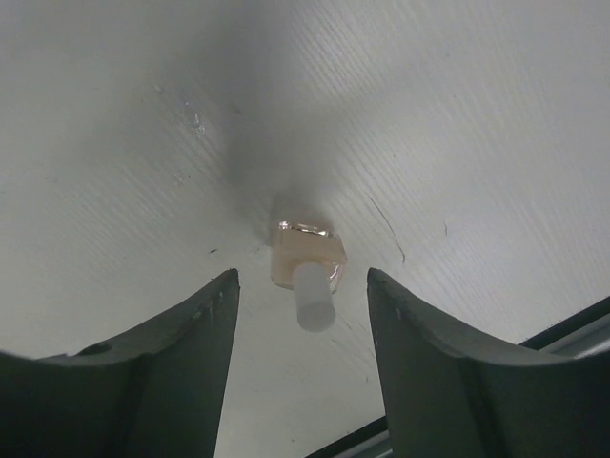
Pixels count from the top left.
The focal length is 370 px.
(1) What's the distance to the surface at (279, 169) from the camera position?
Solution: Somewhere near 18.7 centimetres.
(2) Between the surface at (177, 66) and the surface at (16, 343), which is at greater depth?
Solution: The surface at (16, 343), I'd say.
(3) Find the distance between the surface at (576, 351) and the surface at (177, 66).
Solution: ~31.0 centimetres
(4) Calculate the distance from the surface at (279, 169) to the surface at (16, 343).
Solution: Estimated: 19.4 centimetres.
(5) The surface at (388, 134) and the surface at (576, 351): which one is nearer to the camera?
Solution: The surface at (388, 134) is nearer the lens.
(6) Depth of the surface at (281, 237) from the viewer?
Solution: I'd say 19.7 centimetres.
